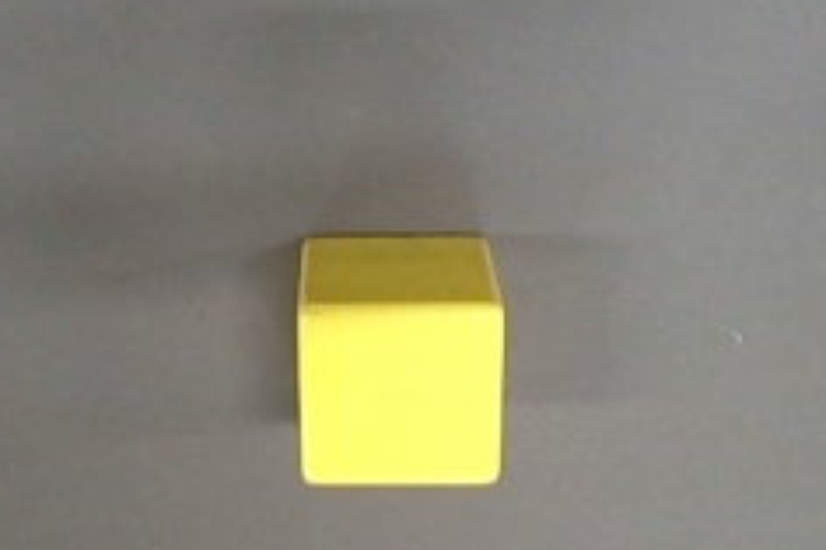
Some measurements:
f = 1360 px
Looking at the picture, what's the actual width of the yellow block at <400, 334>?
About 0.050m.
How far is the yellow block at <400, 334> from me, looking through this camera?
Somewhere near 0.330m.
